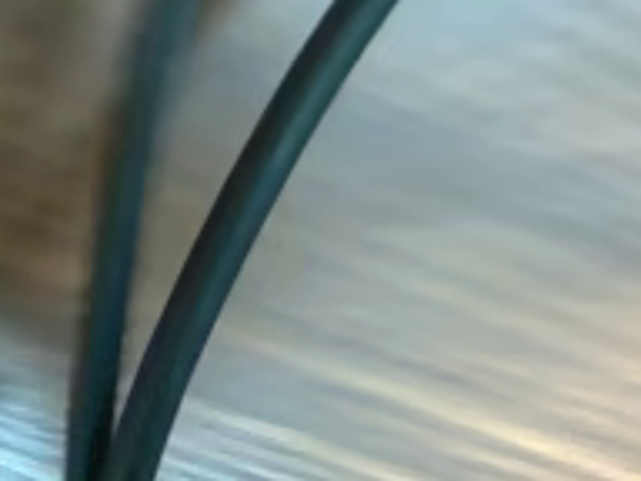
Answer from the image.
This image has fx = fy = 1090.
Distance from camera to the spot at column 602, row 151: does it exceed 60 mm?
Yep
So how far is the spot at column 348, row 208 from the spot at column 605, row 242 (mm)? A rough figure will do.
29
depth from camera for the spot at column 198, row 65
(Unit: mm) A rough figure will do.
110
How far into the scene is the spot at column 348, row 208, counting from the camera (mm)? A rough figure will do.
118
